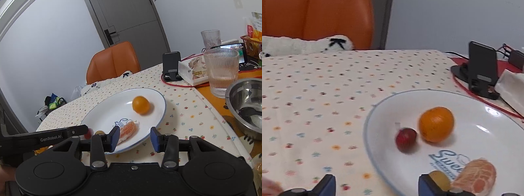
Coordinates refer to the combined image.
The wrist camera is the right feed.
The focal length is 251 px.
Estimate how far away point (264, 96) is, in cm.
33.4
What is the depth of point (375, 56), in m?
0.507
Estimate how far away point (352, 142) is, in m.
0.282
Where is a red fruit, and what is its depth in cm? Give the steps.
Position in the image: (406, 139)
Endpoints: (400, 151), (411, 128)
Size in the image = sqrt((411 - 400)**2 + (151 - 128)**2) = 25 px
True size ~ 2.7 cm
Depth = focal length * true size / size in the image = 251 * 2.7 / 25 = 27.1 cm
